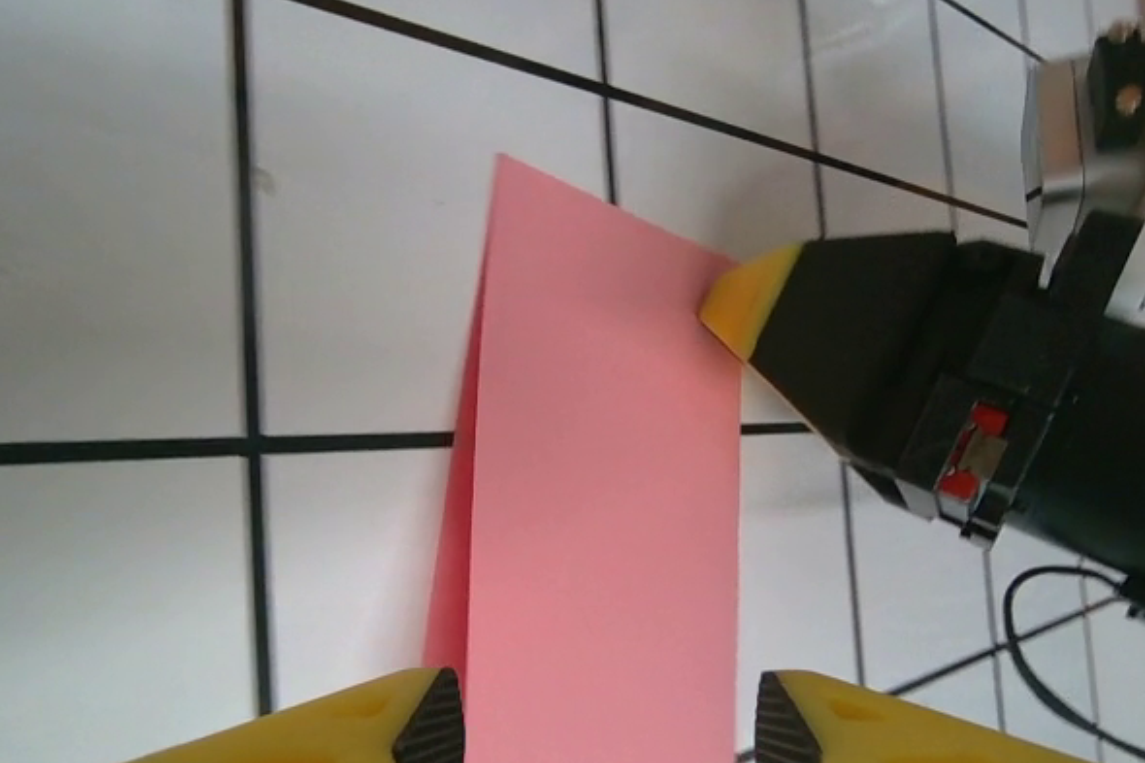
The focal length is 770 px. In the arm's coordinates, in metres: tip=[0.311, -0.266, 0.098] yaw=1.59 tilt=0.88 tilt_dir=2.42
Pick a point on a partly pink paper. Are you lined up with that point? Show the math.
Partly pink paper: pixel (604, 563)
Where the gripper would land if lowered vertically: (339, 630)
Gap right in the image ≈ 0.071 m
Gap up in the image ≈ 0.013 m
Image right, in the arm's axes = (cos(yaw), sin(yaw)) = (cos(1.59), sin(1.59)) = (-0.019, 1.000)
Image up, in the arm's axes = (-sin(yaw), cos(yaw)) = (-1.000, -0.019)
Move = gap right * image right + gap up * image up = 0.071 * (-0.019, 1.000) + 0.013 * (-1.000, -0.019) = (-0.014, 0.071) m
New position = tip + move = (0.311, -0.266) + (-0.014, 0.071) = (0.297, -0.195) m
Distance to move = sqrt((-0.014)^2 + 0.071^2) = 0.072 m
Lined up (within 0.02 m)? 0.072 >= 0.02, so no
